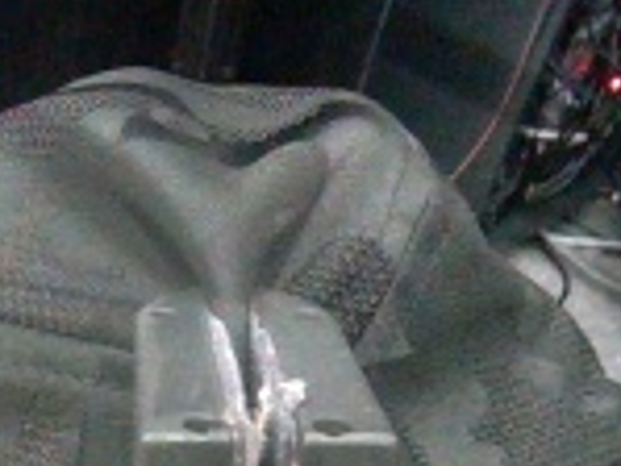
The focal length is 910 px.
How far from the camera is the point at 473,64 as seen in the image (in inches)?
58.91

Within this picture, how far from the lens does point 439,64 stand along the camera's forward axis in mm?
1530

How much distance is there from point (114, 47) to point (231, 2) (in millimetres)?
210

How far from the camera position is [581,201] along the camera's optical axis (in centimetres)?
215.8

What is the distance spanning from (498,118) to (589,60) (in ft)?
2.043

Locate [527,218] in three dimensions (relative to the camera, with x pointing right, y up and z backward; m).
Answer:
(0.429, 0.023, -1.981)

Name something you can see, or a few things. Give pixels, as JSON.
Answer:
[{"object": "mesh cap", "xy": [89, 347]}]

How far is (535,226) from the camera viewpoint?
6.643ft

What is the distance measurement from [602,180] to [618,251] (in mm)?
161

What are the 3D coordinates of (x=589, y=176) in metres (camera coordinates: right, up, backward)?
(0.577, 0.111, -2.096)

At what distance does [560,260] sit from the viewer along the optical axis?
203.8 cm

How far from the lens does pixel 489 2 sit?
1428 mm

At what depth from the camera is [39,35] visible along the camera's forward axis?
4.529 ft

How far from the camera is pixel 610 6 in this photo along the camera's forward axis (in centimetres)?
200.3
